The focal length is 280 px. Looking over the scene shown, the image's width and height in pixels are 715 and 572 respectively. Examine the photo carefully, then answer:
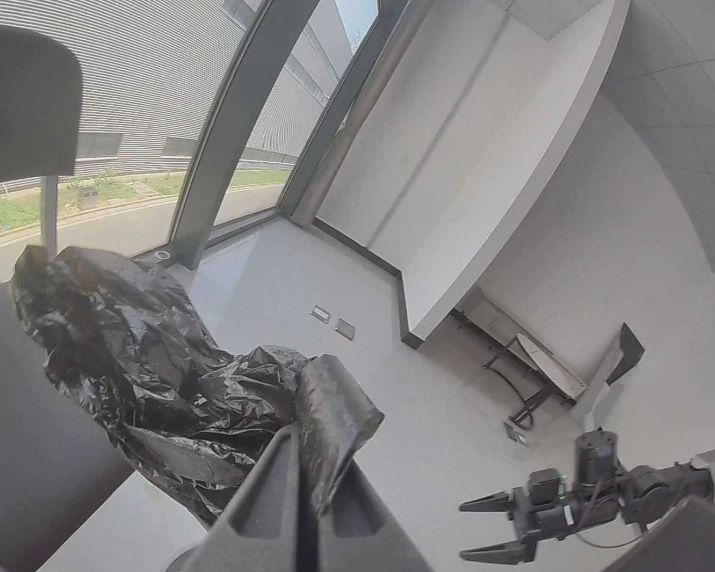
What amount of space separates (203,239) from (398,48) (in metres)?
2.203

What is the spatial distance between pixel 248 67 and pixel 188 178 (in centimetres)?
52.0

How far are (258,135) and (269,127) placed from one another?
11.6 centimetres

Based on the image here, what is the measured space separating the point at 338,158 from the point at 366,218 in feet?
2.280

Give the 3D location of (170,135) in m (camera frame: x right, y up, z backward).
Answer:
(-0.642, 0.548, -0.762)

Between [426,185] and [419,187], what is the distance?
0.070m

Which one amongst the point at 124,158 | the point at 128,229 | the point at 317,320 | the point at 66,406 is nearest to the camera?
the point at 66,406

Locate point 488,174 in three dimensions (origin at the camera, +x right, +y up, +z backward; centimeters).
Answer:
(107.1, 87.2, -208.9)

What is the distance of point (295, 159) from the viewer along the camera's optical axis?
87.35 inches

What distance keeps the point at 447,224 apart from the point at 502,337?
1342 millimetres

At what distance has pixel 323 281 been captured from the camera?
191.9cm

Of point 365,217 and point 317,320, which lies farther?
point 365,217

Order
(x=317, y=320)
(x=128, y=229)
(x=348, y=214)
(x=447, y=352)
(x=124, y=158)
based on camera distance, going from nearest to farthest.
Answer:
(x=124, y=158) → (x=128, y=229) → (x=317, y=320) → (x=447, y=352) → (x=348, y=214)

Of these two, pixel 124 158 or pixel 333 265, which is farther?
pixel 333 265

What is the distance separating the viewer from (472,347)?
8.668 feet

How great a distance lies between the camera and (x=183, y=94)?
70.3 cm

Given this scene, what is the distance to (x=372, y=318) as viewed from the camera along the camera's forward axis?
6.230ft

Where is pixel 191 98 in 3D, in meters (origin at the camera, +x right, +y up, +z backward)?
(-0.558, 0.681, -0.750)

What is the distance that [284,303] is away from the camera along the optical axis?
1.443 m

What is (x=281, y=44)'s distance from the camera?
0.791 meters

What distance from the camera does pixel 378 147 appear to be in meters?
2.504

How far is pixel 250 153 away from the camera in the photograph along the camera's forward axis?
4.619 feet
